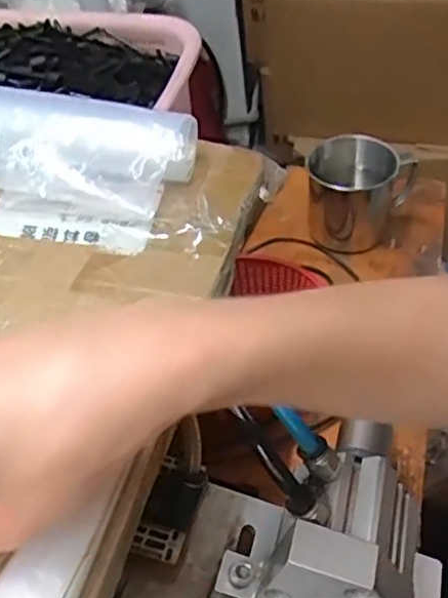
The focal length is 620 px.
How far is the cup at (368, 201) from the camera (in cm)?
51.3
